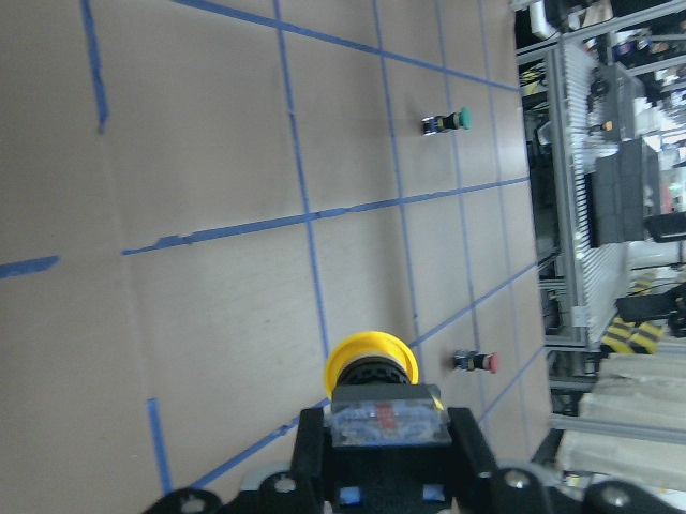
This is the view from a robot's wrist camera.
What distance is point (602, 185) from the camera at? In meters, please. 2.077 m
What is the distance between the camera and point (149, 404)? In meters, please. 0.448 m
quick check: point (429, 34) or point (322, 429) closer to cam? point (322, 429)
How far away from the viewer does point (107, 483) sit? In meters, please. 0.413 m
